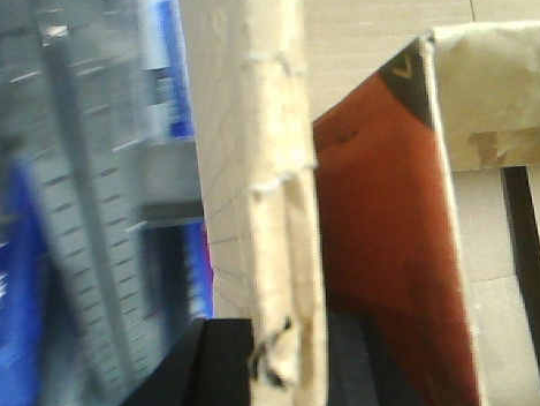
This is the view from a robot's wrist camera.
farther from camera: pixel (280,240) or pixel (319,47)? Pixel (319,47)
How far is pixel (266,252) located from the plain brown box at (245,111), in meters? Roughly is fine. Around 0.02 m
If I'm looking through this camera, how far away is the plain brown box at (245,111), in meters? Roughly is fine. Around 0.08 m
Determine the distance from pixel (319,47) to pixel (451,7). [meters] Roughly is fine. Around 0.08 m
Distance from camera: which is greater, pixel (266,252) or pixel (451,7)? Pixel (451,7)
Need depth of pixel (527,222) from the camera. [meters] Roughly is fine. Around 0.29 m
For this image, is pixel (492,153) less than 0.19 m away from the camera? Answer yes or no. No
